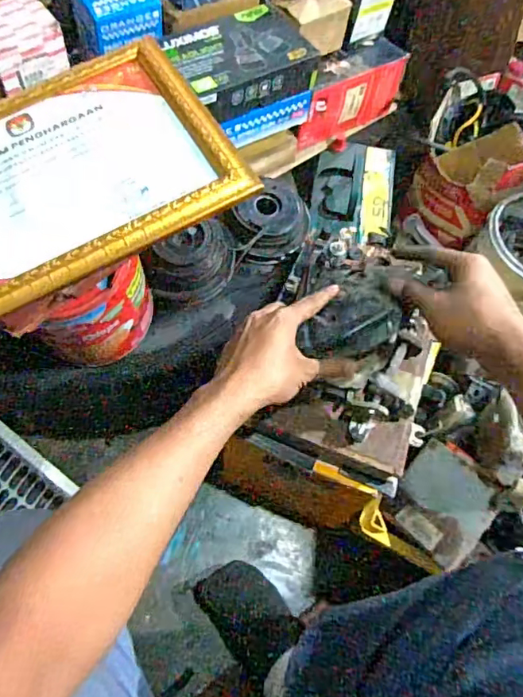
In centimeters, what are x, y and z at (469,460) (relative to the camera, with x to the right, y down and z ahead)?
(23.7, 12.6, 65.2)

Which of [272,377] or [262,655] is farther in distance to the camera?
[262,655]

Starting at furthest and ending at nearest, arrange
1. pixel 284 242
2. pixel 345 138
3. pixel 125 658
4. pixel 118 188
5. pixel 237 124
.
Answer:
pixel 345 138 → pixel 284 242 → pixel 237 124 → pixel 118 188 → pixel 125 658

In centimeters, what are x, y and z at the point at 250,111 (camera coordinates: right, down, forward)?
(-1.4, -29.6, 62.5)

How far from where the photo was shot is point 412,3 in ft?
2.691

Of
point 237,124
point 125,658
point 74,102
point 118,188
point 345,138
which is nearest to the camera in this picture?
point 125,658

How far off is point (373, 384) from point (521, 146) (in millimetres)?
525

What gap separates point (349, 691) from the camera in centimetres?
59.6

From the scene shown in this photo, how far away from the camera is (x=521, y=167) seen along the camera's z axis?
839 millimetres

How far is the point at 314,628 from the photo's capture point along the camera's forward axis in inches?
25.44

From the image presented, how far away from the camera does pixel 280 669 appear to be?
25.41 inches

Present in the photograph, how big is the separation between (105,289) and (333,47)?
0.539 metres

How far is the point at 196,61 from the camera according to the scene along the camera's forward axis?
589mm

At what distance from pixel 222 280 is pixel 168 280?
7.5 centimetres

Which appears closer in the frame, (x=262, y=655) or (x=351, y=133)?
(x=262, y=655)

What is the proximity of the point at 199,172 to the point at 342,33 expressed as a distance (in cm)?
44.8

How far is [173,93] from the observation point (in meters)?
0.490

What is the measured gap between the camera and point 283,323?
1.598 feet

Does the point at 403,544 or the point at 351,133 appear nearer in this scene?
the point at 403,544

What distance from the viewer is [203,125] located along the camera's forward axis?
0.472 m

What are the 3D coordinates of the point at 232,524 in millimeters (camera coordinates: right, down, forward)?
(-46, 253, 782)

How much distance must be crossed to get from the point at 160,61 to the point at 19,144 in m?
0.172

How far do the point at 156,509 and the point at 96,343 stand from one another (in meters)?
0.258
